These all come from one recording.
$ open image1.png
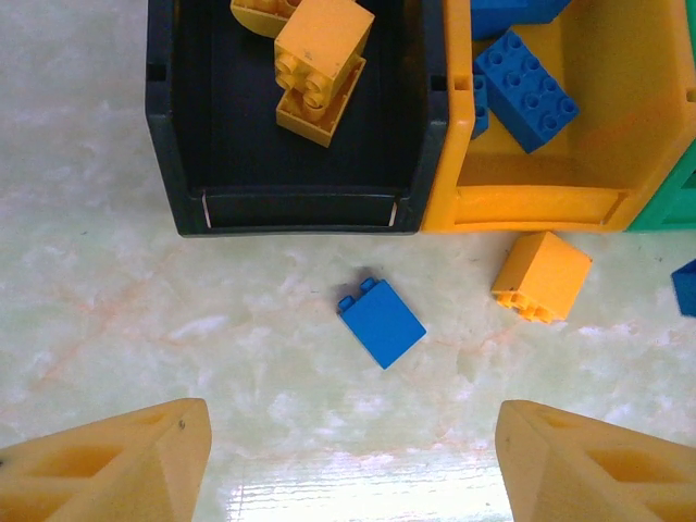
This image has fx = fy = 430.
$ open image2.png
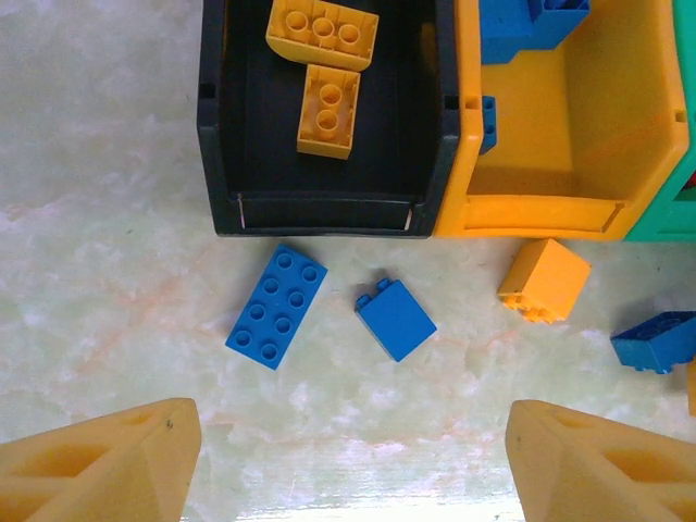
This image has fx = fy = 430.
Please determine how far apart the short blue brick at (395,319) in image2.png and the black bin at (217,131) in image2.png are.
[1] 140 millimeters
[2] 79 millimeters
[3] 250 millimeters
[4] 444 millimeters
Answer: 1
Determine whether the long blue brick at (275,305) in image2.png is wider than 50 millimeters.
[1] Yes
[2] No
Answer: 2
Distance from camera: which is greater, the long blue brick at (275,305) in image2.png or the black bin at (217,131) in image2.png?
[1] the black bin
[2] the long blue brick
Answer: 2
